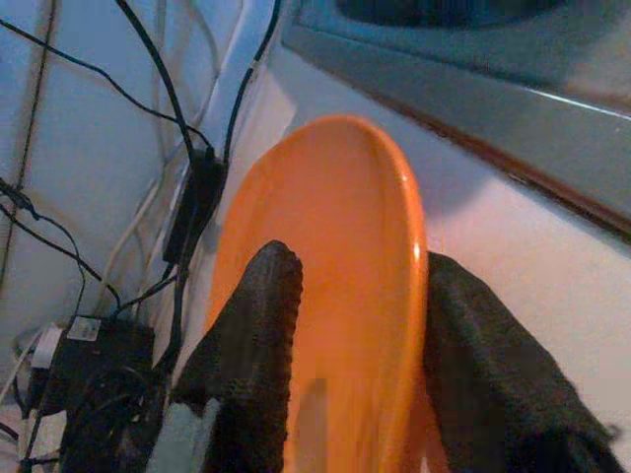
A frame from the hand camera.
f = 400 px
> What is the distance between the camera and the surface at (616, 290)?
8.3 cm.
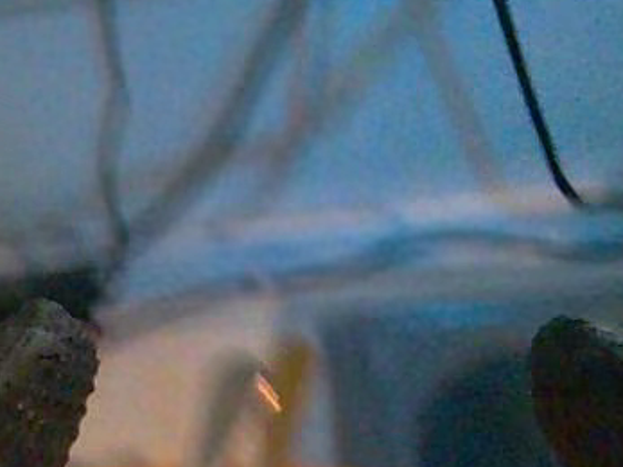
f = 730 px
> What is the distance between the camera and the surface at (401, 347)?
42.4 cm.
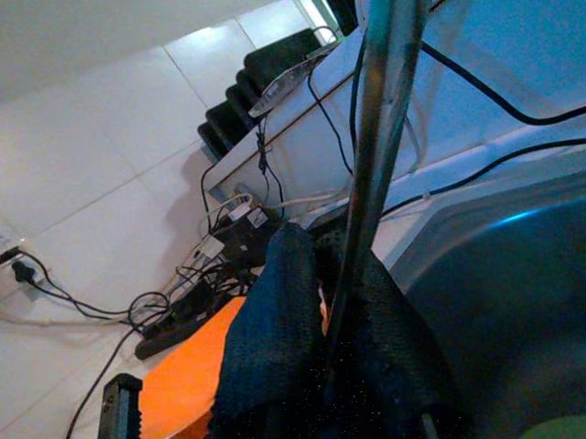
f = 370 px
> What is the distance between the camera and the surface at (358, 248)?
6.4 cm.
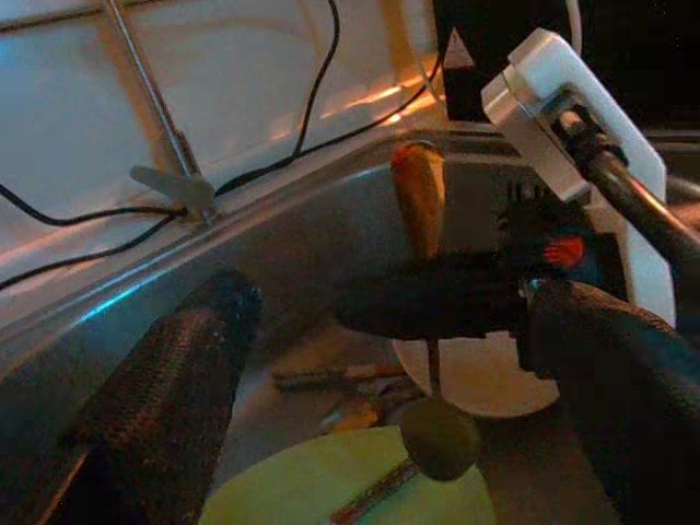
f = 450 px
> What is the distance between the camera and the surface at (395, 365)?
44.9 cm.
